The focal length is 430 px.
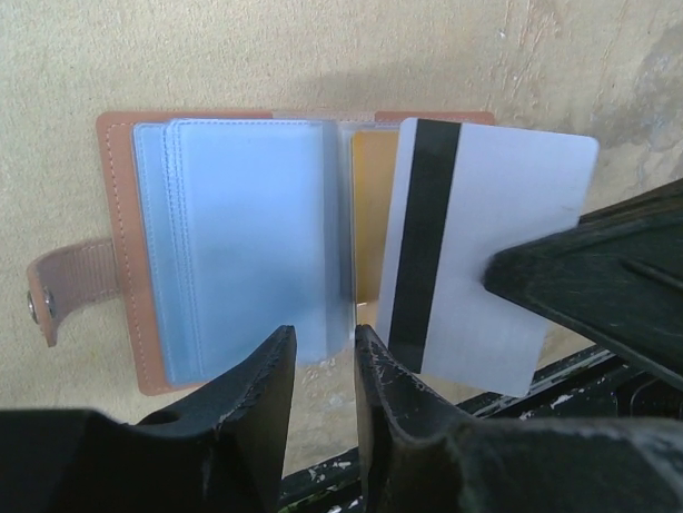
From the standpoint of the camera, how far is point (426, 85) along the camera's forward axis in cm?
18.4

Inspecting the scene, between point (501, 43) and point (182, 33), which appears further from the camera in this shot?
point (501, 43)

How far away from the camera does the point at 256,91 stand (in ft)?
0.53

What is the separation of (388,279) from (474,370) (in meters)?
0.04

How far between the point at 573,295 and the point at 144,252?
0.14 metres

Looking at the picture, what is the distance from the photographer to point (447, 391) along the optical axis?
224 mm

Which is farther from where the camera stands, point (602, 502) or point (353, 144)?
point (353, 144)

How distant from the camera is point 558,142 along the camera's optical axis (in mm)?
114

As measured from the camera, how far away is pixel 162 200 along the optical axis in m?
0.15

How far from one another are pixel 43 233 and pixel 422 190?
126mm

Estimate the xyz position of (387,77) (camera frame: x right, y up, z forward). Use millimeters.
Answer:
(19, 73, 177)

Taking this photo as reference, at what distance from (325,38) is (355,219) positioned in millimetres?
70

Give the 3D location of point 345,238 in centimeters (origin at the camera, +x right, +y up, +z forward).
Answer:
(0.2, 0.7, 17.9)

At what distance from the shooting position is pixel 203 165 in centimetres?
15.1

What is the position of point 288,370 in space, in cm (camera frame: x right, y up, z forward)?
(-1.5, -3.3, 12.4)

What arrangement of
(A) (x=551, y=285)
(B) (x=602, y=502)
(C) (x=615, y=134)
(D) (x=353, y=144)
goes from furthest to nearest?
(C) (x=615, y=134)
(D) (x=353, y=144)
(A) (x=551, y=285)
(B) (x=602, y=502)

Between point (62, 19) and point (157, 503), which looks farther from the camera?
point (62, 19)

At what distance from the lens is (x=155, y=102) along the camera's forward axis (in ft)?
0.49

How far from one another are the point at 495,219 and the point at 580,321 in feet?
0.12

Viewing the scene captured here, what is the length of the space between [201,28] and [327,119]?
5.4 centimetres

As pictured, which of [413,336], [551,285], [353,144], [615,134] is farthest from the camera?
[615,134]

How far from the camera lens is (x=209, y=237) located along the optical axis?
6.24 inches

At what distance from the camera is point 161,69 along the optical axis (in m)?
0.15
